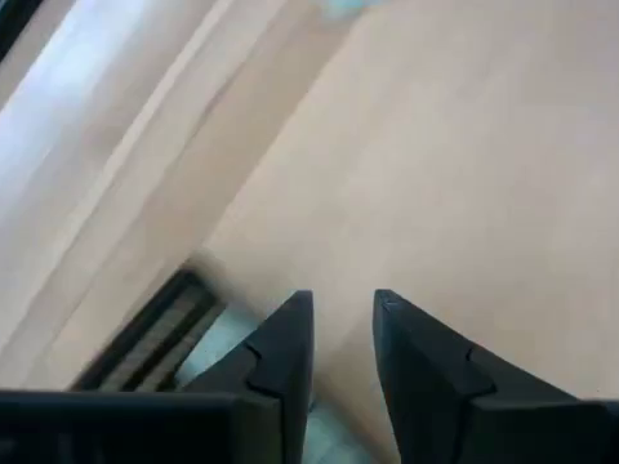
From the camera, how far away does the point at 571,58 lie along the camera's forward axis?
20.5 cm

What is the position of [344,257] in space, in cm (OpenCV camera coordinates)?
(1.8, 1.3, 21.2)

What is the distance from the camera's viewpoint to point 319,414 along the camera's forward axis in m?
0.199

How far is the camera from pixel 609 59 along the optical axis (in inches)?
7.90

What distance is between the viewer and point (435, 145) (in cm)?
21.3

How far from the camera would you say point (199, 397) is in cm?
3.5

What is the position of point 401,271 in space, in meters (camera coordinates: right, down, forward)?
(0.044, 0.019, 0.204)

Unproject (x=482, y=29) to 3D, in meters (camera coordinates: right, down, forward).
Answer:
(0.089, -0.105, 0.219)

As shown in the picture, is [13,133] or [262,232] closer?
[262,232]

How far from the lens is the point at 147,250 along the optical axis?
242mm

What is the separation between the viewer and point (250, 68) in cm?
25.1

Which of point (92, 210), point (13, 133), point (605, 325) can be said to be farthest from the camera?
point (13, 133)

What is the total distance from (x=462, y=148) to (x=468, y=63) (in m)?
0.047

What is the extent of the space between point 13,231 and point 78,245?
0.190 ft

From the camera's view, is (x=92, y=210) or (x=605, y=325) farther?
(x=92, y=210)

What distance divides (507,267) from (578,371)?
0.050m

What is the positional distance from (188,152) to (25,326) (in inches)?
5.98

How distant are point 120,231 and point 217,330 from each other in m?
0.090

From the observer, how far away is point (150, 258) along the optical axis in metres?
0.240

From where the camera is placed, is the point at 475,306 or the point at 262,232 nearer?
the point at 475,306

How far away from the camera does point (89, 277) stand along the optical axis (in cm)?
24.9

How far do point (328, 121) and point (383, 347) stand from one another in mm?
162

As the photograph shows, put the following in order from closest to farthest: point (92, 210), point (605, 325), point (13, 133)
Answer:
point (605, 325), point (92, 210), point (13, 133)
